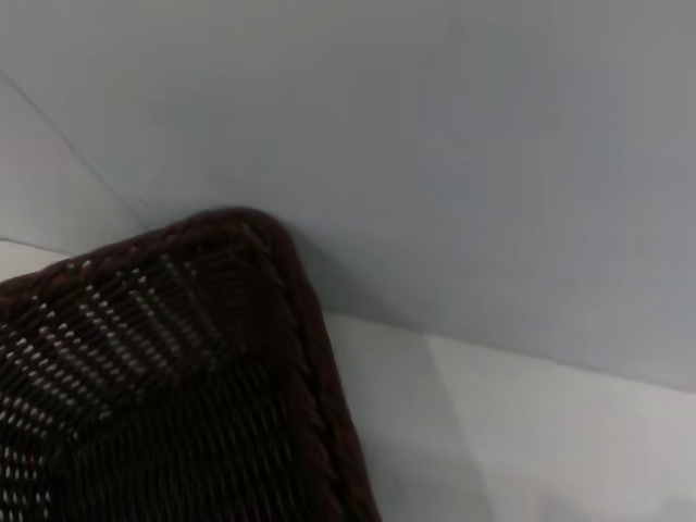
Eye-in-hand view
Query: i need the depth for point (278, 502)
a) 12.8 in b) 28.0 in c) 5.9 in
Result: a
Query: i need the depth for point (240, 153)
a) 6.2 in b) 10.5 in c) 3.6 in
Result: b
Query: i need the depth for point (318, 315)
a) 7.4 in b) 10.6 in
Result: b
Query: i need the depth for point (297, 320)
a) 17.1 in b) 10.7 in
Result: b
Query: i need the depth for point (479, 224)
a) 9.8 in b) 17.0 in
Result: a
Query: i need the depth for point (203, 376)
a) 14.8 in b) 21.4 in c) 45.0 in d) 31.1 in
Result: a
